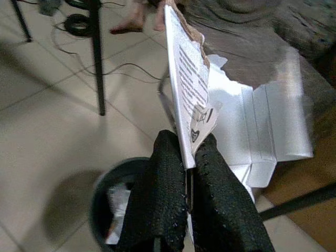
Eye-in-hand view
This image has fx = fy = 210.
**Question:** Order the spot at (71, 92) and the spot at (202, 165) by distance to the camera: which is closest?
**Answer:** The spot at (202, 165).

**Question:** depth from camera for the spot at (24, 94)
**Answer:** 84.7 centimeters.

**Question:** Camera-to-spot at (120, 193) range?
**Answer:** 58.4 centimeters.

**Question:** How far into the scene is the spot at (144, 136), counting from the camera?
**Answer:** 86.3 centimeters.

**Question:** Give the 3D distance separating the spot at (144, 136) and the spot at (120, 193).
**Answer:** 31.4 centimeters.

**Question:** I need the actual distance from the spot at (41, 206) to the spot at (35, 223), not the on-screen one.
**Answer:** 4.9 centimeters.

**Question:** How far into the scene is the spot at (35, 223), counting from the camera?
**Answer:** 62.8 centimeters.

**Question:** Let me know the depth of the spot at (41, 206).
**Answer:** 65.4 centimeters.

